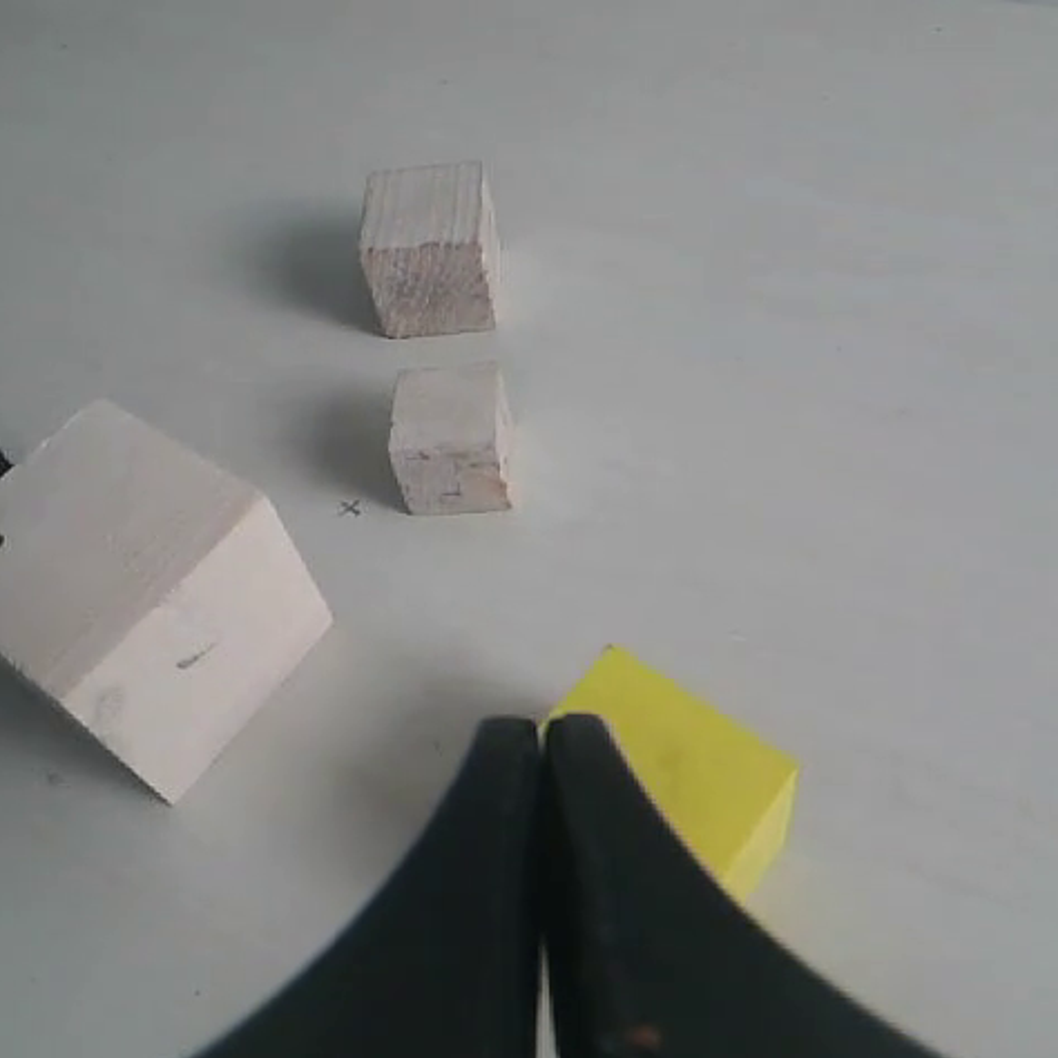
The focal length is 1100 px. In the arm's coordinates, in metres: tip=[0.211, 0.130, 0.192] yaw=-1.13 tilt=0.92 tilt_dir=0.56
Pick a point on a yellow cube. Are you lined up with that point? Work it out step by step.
Yellow cube: at (699, 766)
Spot straight below the gripper: (633, 1029)
Offset right in the picture ≈ 0.022 m
Offset up in the picture ≈ 0.054 m
Picture right, in the arm's axes = (cos(yaw), sin(yaw)) = (cos(-1.13), sin(-1.13)) = (0.427, -0.904)
Picture up, in the arm's axes = (-sin(yaw), cos(yaw)) = (0.904, 0.427)
Move = offset right × picture right + offset up × picture up = 0.022 × (0.427, -0.904) + 0.054 × (0.904, 0.427) = (0.058, 0.003) m
New position = tip + move = (0.211, 0.130) + (0.058, 0.003) = (0.269, 0.133) m
Distance to move = √(0.058² + 0.003²) = 0.058 m
Lined up (within 0.02 m)? 0.058 ≥ 0.02, so no
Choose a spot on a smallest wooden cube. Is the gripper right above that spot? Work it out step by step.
Smallest wooden cube: at (451, 440)
Spot straight below the gripper: (633, 1029)
Offset right in the picture ≈ -0.055 m
Offset up in the picture ≈ 0.184 m
Picture right, in the arm's axes = (cos(yaw), sin(yaw)) = (cos(-1.13), sin(-1.13)) = (0.427, -0.904)
Picture up, in the arm's axes = (-sin(yaw), cos(yaw)) = (0.904, 0.427)
Move = offset right × picture right + offset up × picture up = -0.055 × (0.427, -0.904) + 0.184 × (0.904, 0.427) = (0.143, 0.128) m
New position = tip + move = (0.211, 0.130) + (0.143, 0.128) = (0.354, 0.258) m
Distance to move = √(0.143² + 0.128²) = 0.192 m
Lined up (within 0.02 m)? 0.192 ≥ 0.02, so no
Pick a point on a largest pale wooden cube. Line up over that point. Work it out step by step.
Largest pale wooden cube: at (141, 592)
Spot straight below the gripper: (633, 1029)
Offset right in the picture ≈ -0.131 m
Offset up in the picture ≈ 0.105 m
Picture right, in the arm's axes = (cos(yaw), sin(yaw)) = (cos(-1.13), sin(-1.13)) = (0.427, -0.904)
Picture up, in the arm's axes = (-sin(yaw), cos(yaw)) = (0.904, 0.427)
Move = offset right × picture right + offset up × picture up = -0.131 × (0.427, -0.904) + 0.105 × (0.904, 0.427) = (0.039, 0.163) m
New position = tip + move = (0.211, 0.130) + (0.039, 0.163) = (0.250, 0.293) m
Distance to move = √(0.039² + 0.163²) = 0.168 m
Lined up already (within 0.02 m)? 0.168 ≥ 0.02, so no
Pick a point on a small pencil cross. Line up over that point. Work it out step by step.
Small pencil cross: at (349, 507)
Spot straight below the gripper: (633, 1029)
Offset right in the picture ≈ -0.101 m
Offset up in the picture ≈ 0.182 m
Picture right, in the arm's axes = (cos(yaw), sin(yaw)) = (cos(-1.13), sin(-1.13)) = (0.427, -0.904)
Picture up, in the arm's axes = (-sin(yaw), cos(yaw)) = (0.904, 0.427)
Move = offset right × picture right + offset up × picture up = -0.101 × (0.427, -0.904) + 0.182 × (0.904, 0.427) = (0.121, 0.169) m
New position = tip + move = (0.211, 0.130) + (0.121, 0.169) = (0.332, 0.299) m
Distance to move = √(0.121² + 0.169²) = 0.208 m
Lined up already (within 0.02 m)? 0.208 ≥ 0.02, so no
